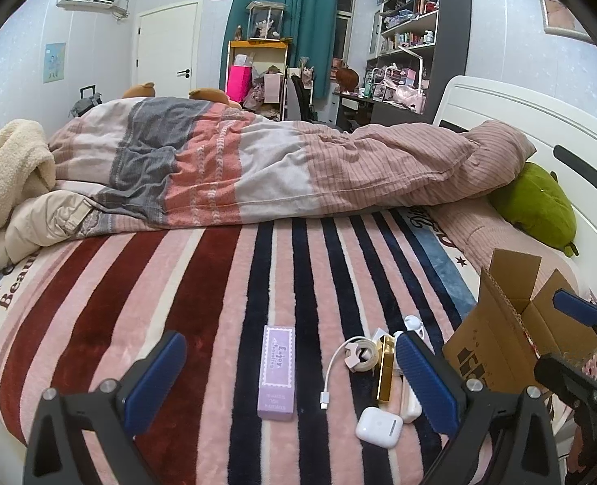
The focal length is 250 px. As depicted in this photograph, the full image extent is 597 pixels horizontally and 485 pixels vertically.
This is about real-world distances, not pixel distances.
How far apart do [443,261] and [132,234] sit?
0.663 metres

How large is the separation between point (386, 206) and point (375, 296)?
33.2 cm

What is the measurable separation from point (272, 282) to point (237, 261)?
0.249 feet

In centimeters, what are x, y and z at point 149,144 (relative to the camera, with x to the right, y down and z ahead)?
(-36.2, -25.0, 49.9)

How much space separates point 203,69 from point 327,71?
1.393m

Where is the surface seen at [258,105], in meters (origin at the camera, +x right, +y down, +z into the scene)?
(-0.392, -1.412, 2.259)

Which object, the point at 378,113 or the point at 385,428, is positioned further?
the point at 378,113

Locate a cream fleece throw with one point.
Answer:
[13,176]

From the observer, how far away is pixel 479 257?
0.463m

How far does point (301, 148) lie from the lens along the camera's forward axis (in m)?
0.537

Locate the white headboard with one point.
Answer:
(516, 115)

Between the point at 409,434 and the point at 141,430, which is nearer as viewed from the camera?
the point at 141,430

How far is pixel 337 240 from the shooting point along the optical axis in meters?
0.505

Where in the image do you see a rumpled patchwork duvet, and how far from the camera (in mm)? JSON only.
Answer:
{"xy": [220, 168], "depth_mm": 477}

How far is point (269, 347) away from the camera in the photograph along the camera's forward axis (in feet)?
0.852

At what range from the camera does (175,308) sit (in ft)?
1.004

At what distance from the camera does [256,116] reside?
2.185 feet

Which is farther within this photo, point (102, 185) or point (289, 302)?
point (102, 185)

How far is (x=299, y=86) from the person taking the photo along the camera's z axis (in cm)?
174.7

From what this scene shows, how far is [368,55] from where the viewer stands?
2139 millimetres
